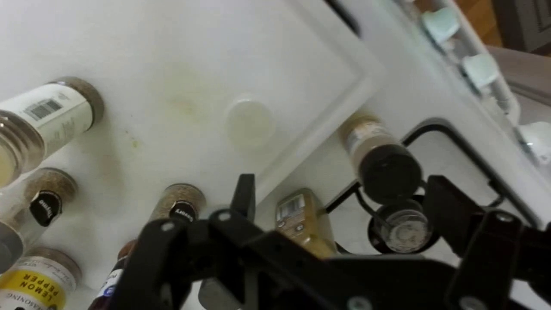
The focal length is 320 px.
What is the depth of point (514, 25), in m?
1.182
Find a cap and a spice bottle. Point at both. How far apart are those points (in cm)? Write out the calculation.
Cap: at (391, 175), depth ≈ 23.8 cm
Spice bottle: at (46, 115), depth ≈ 20.7 cm
Difference across the image ≈ 24.0 cm
Depth difference = 23.8 − 20.7 = 3.1 cm
Straight-line distance = √(difference across the image² + depth difference²) = √(24.0² + 3.1²) = 24.2 cm
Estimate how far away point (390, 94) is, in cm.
31.0
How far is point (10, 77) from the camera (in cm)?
26.1
